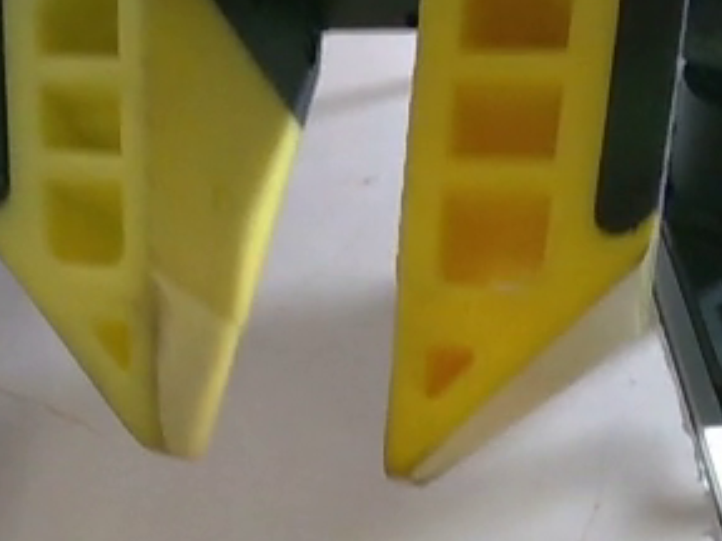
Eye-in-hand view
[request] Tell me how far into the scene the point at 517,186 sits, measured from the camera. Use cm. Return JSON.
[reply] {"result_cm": 10.0}
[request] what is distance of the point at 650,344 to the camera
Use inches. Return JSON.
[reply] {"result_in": 14.4}
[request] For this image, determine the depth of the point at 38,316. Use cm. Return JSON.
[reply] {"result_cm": 41.7}
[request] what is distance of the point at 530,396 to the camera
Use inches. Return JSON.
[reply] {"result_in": 4.3}
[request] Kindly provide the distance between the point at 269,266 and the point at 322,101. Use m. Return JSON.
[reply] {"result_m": 0.126}
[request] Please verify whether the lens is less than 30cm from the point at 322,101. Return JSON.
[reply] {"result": false}
